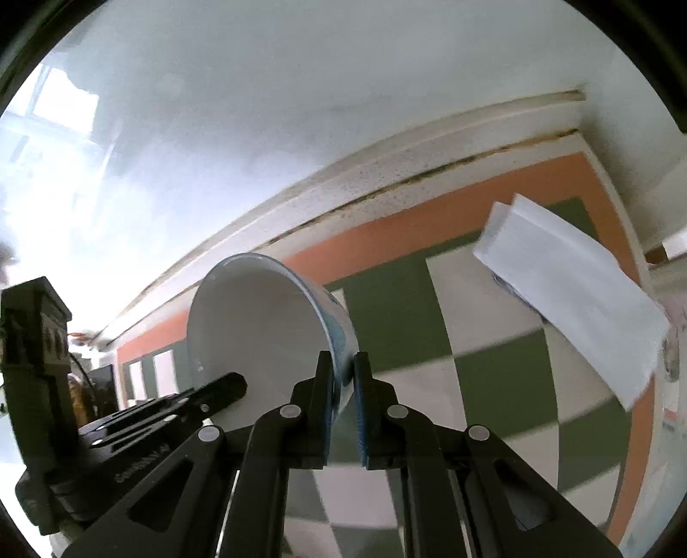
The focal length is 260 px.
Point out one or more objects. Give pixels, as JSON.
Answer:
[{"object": "folded white paper napkin", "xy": [571, 288]}]

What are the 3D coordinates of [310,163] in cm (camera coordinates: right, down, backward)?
(-2.3, -9.6, -18.6)

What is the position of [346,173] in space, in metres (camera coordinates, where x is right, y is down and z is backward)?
(0.004, -0.094, -0.201)

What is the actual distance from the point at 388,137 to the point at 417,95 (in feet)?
0.140

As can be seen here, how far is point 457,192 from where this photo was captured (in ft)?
0.631

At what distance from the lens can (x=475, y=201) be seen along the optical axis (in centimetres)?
18.5

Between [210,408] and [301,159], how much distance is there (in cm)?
18.4

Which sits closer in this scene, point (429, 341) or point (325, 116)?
point (325, 116)

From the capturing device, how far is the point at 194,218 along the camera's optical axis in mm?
211

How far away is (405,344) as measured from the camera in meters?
0.197

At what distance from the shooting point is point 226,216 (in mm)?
224

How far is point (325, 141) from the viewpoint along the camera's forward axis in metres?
0.166

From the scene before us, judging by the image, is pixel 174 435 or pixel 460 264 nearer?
pixel 174 435

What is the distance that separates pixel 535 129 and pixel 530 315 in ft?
0.517

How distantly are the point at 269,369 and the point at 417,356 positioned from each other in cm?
10.9

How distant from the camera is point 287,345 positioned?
0.173 meters

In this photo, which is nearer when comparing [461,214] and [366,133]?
[366,133]

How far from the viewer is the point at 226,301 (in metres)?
0.161
